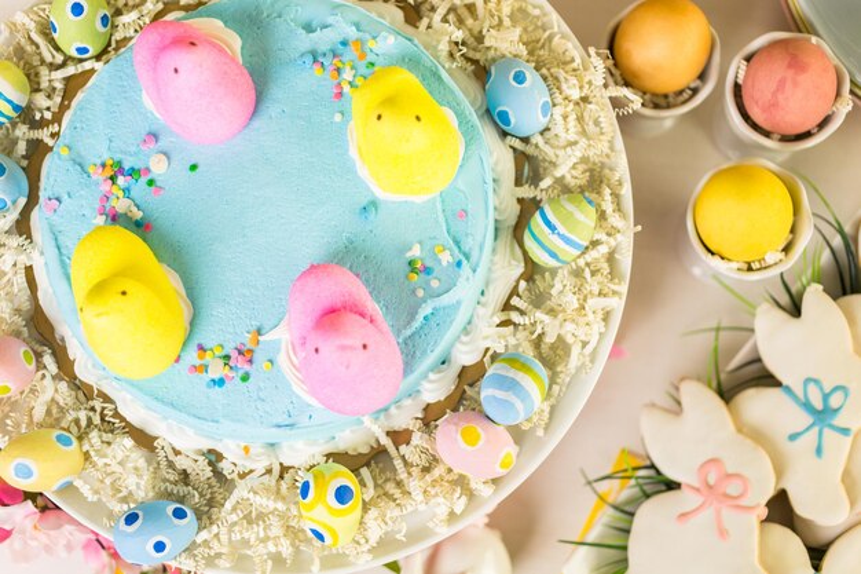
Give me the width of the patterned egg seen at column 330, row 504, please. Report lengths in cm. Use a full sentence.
A gripper closing on the patterned egg seen at column 330, row 504 needs an opening of about 2.5 cm.
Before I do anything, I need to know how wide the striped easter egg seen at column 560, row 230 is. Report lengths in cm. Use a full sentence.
The real-world width of the striped easter egg seen at column 560, row 230 is close to 2.5 cm.
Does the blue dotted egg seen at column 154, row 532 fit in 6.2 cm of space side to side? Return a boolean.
True
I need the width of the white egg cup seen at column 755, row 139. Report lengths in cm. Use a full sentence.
The width across the white egg cup seen at column 755, row 139 works out to 5.3 cm.
